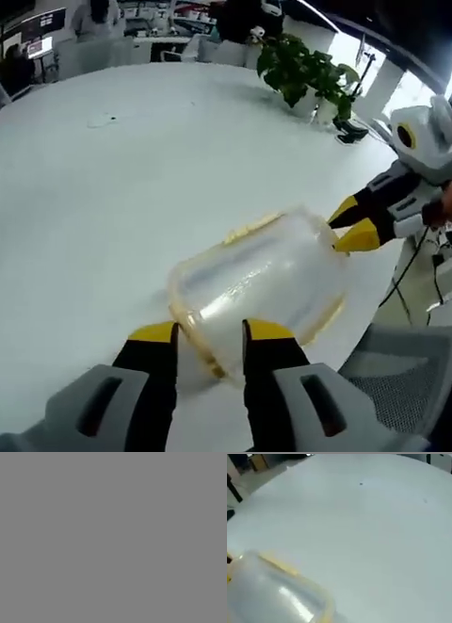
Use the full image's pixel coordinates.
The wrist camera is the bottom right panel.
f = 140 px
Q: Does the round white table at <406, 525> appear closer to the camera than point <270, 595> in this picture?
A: no
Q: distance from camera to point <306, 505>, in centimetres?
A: approx. 39.0 cm
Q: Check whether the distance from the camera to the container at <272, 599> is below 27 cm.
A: yes
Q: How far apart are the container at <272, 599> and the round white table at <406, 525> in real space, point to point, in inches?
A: approx. 12.1 in
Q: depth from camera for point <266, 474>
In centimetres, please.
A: approx. 341.6 cm
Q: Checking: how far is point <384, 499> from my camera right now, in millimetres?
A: approx. 376 mm
